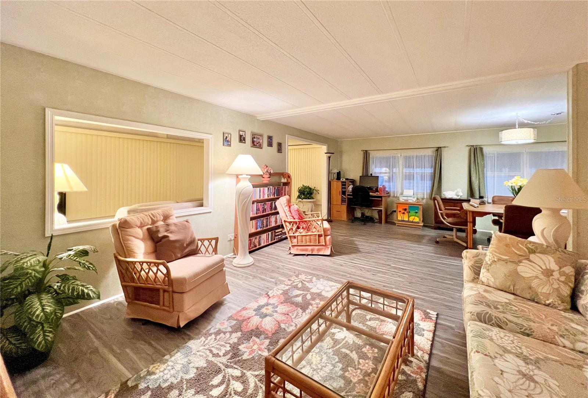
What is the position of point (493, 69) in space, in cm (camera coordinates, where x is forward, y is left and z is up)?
(238, -198, 129)

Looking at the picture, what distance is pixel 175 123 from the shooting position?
3.11m

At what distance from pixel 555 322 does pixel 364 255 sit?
2.57 meters

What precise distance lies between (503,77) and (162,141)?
5612 mm

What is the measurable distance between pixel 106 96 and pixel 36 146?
78 centimetres

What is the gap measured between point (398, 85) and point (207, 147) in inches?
106

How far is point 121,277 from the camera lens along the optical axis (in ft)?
7.03

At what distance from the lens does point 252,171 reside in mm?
3465

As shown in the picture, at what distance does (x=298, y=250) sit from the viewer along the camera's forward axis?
4047 mm

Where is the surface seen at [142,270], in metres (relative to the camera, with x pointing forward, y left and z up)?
(2.06, 1.30, -0.62)

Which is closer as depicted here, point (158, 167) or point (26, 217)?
point (26, 217)

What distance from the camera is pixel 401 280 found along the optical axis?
2.97 m

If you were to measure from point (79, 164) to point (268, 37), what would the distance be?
4.09 m

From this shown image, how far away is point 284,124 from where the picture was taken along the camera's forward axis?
5059 millimetres

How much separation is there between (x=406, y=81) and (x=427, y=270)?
8.06 ft

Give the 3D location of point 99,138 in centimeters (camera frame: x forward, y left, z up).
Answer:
(422, 342, 106)

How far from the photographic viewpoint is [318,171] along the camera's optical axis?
744cm

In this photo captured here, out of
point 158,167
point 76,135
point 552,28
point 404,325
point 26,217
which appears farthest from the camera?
point 158,167

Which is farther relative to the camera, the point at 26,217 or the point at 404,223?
the point at 404,223

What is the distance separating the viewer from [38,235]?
211 cm

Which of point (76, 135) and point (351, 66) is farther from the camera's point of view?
point (76, 135)

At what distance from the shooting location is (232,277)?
3102mm

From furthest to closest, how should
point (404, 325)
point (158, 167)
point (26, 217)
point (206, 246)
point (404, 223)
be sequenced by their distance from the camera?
point (404, 223), point (158, 167), point (206, 246), point (26, 217), point (404, 325)
